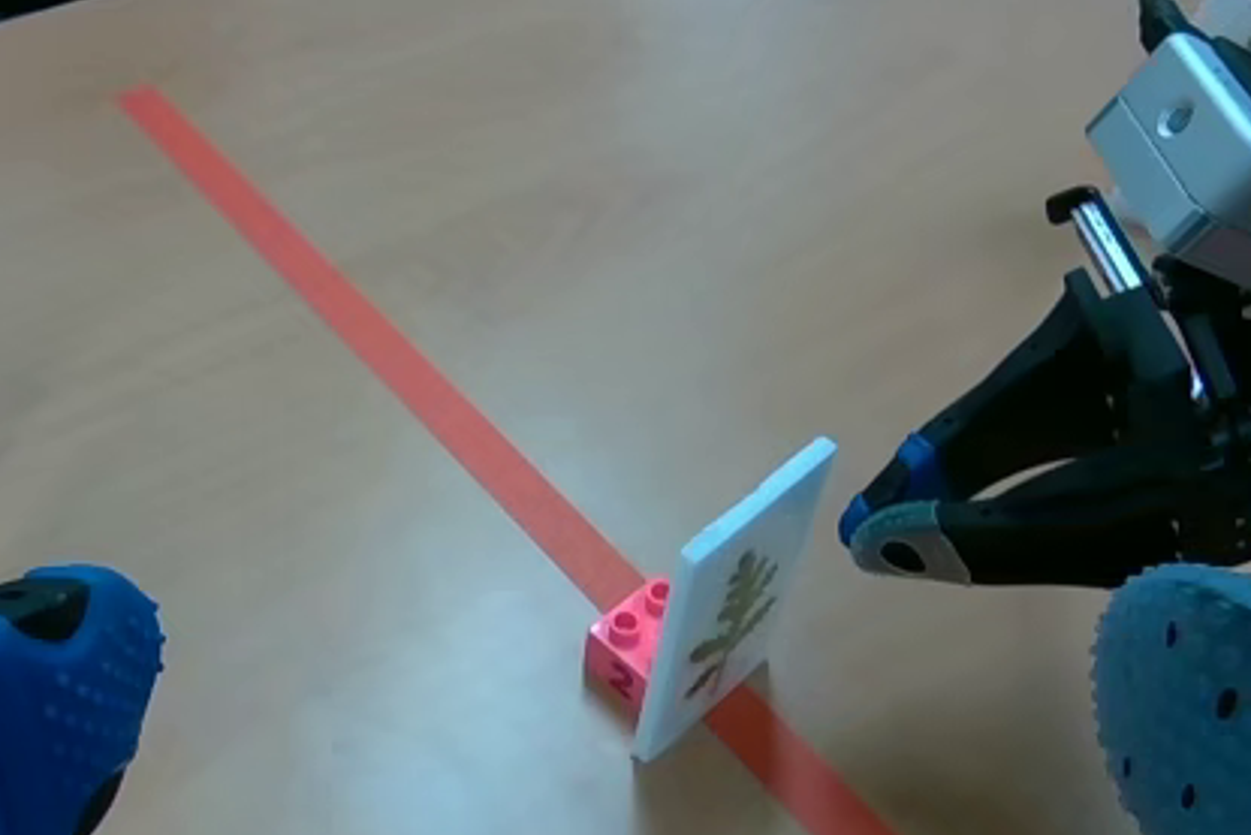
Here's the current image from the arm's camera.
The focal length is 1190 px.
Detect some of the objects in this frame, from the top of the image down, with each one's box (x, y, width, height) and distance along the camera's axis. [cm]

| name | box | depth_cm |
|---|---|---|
| white tile | [633, 437, 202, 323] | 29.1 |
| pink toy block | [585, 579, 84, 135] | 34.4 |

